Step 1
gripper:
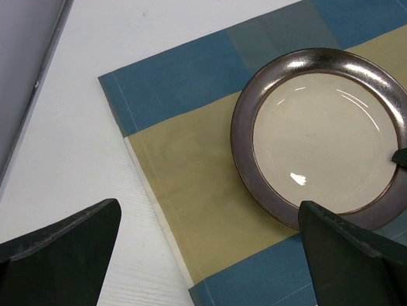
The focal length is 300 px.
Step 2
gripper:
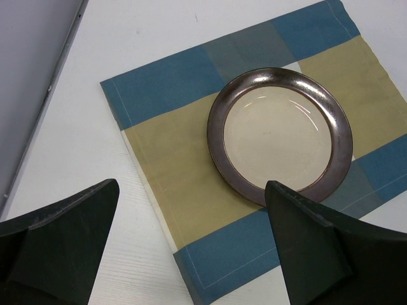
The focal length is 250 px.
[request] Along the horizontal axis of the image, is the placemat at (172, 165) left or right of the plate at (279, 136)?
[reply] left
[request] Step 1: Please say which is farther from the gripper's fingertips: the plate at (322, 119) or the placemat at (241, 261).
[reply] plate
